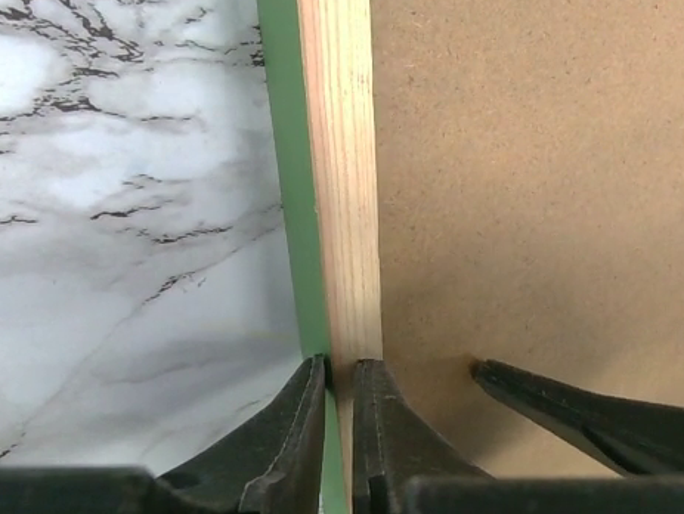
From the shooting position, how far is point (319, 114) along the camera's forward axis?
120 mm

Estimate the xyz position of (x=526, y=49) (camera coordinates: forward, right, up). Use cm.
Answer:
(14.7, 4.7, 5.2)

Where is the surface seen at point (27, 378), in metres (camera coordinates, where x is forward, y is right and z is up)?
(0.127, -0.069, -0.027)

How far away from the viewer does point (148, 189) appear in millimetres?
125

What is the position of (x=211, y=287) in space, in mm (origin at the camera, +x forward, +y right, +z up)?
(141, -31, -7)

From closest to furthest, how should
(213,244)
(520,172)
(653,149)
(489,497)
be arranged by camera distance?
(489,497) < (213,244) < (520,172) < (653,149)

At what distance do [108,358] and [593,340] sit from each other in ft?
0.567

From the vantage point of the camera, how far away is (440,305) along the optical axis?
0.167m

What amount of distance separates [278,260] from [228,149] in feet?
0.102

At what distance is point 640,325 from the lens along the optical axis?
0.765ft

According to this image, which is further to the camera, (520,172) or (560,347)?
(560,347)

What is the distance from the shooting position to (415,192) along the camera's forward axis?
147mm

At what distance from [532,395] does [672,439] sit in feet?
0.135

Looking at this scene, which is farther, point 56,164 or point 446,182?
point 446,182

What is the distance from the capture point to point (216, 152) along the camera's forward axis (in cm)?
12.9

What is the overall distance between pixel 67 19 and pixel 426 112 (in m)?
0.076

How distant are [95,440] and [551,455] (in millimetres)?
181

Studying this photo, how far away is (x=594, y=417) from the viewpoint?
0.454ft

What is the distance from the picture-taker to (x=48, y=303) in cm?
12.3

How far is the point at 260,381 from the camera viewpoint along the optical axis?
0.159 meters

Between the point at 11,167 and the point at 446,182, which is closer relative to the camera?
the point at 11,167

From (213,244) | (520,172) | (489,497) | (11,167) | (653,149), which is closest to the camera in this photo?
(489,497)

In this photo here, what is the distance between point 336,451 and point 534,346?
3.26 inches
